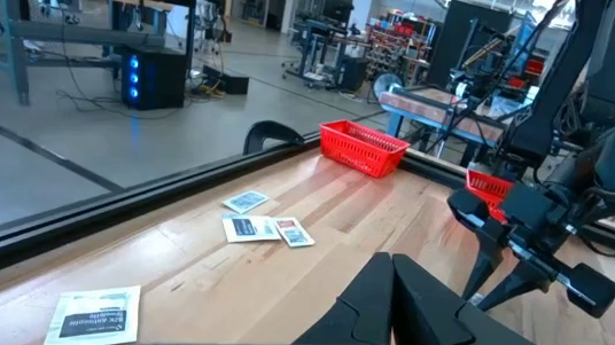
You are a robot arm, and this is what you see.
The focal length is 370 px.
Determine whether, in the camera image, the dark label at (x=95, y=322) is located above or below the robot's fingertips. The dark label at (x=95, y=322) appears below the robot's fingertips in the camera image.
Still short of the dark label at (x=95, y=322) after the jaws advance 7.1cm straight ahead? Yep
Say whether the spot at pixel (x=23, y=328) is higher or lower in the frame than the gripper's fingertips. In the frame, the spot at pixel (x=23, y=328) appears lower than the gripper's fingertips.
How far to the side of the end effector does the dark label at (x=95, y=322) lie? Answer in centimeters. About 19.6cm to the left, I think.
